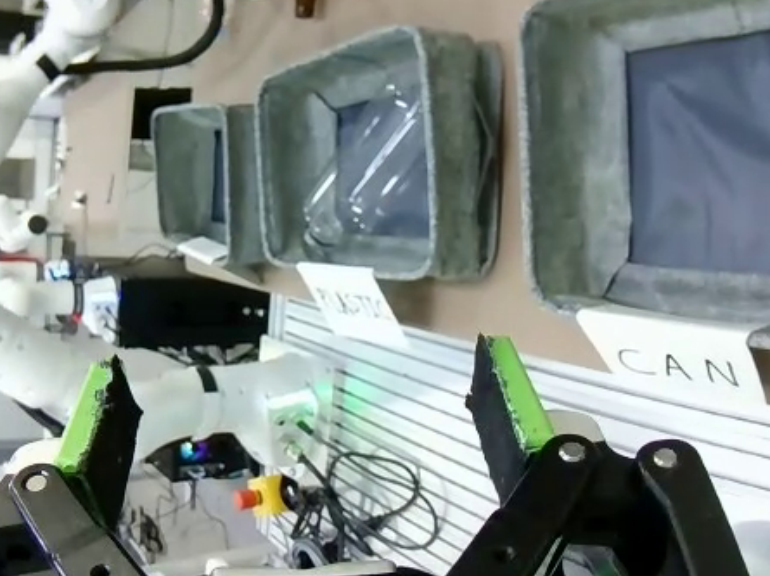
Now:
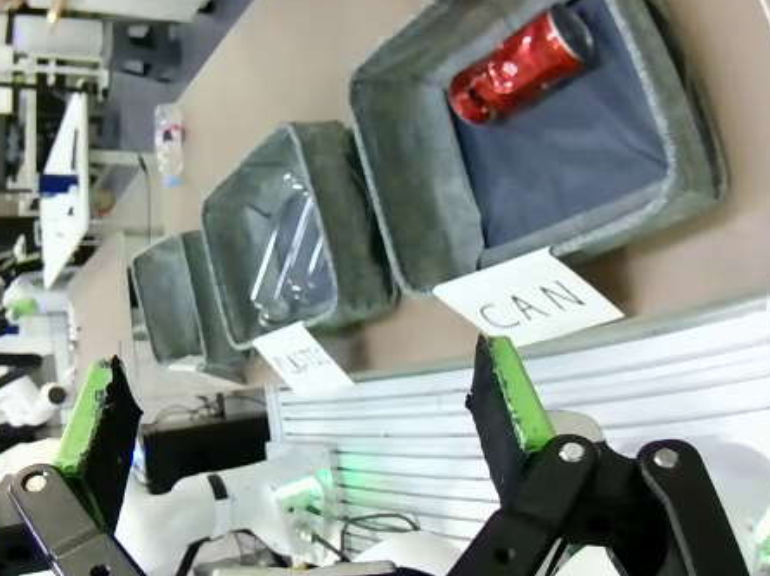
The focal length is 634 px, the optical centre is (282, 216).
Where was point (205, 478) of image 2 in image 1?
[195, 371]
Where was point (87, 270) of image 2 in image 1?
[89, 89]
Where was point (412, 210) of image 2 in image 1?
[557, 190]
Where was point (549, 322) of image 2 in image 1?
[685, 384]
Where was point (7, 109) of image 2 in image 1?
out of view
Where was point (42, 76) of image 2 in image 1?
out of view
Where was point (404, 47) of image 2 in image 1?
out of view
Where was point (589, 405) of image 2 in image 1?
[652, 431]
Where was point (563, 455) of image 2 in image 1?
on the gripper
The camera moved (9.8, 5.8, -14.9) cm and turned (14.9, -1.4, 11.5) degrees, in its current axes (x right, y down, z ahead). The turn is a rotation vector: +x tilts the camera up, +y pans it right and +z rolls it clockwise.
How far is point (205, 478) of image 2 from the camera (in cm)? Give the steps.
In image 1: (195, 371)
Lens distortion: too large to triangulate
Depth: about 103.6 cm
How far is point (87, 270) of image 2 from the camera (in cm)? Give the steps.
In image 1: (89, 89)
Lens distortion: too large to triangulate
Depth: about 269.3 cm
